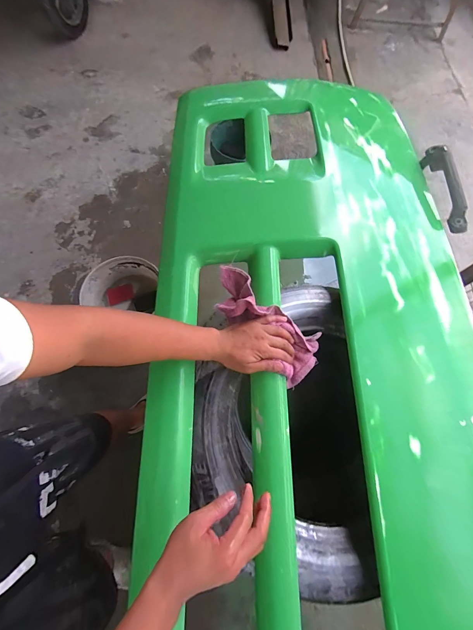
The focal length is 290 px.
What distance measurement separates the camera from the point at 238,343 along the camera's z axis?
0.516 m

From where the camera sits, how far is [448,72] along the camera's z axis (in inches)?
76.16

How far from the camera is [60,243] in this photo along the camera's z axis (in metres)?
1.397

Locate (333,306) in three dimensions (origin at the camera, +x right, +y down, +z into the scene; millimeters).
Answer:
(213, -19, 628)

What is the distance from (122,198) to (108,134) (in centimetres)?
40.0

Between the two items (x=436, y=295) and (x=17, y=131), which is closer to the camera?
(x=436, y=295)

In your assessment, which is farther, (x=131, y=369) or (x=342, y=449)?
(x=131, y=369)

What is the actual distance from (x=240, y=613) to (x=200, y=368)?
0.988m

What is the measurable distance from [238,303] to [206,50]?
218.5 cm

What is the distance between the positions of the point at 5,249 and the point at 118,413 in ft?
3.394

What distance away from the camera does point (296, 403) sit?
2.939ft

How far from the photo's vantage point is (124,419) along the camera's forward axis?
970 millimetres

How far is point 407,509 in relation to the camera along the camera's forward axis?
0.935m

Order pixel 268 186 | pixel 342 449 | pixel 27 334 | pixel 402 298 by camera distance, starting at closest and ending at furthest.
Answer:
pixel 27 334 < pixel 402 298 < pixel 268 186 < pixel 342 449

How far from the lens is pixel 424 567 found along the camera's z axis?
82.3cm

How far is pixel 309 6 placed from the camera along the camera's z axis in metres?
1.930

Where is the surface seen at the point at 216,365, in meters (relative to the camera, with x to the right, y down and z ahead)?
(-0.038, 0.097, 0.574)

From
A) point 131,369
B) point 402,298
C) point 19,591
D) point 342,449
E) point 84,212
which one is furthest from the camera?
point 84,212

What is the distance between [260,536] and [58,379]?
45.66 inches

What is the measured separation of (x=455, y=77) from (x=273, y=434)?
2.761 metres

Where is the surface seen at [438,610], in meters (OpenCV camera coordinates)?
(0.498, 0.726, 0.740)

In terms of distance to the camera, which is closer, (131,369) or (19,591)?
(19,591)

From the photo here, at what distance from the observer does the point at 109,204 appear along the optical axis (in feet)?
4.955
